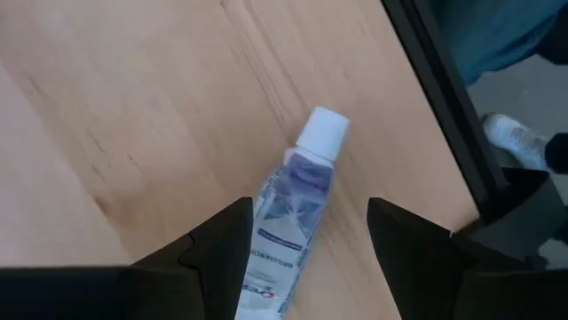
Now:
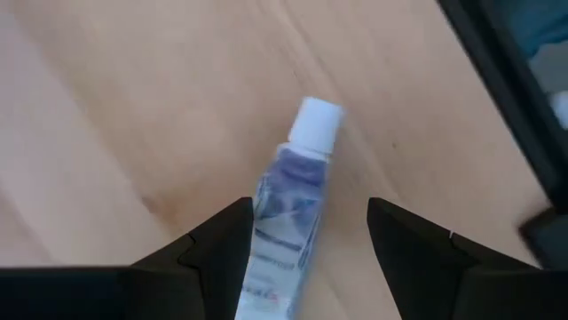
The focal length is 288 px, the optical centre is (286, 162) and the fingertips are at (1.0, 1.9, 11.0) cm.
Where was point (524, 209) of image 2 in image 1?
[458, 219]
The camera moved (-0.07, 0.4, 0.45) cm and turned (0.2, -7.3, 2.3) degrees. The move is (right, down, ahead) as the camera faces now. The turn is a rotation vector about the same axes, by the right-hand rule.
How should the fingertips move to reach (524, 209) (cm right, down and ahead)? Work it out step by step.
Same point in image 1: (458, 219)
Lens distortion: small
Corrected for the turn = (458, 219) rotated by (-0.2, 7.3, -2.3) degrees = (515, 217)
Parallax in x = 515 - 524 = -9 px, too small to triangulate
Depth: about 12.6 cm
Right of the camera = (x - centre x) * depth / focal length = (524 - 286) * 12.6 / 288 = 10.4 cm
Down from the camera = (y - centre y) * depth / focal length = (209 - 162) * 12.6 / 288 = 2.1 cm
Offset = (right, down, depth) - fingertips = (10.4, 2.1, 12.6) - (1.0, 1.9, 11.0) = (9.4, 0.2, 1.6) cm
Between the fingers? no
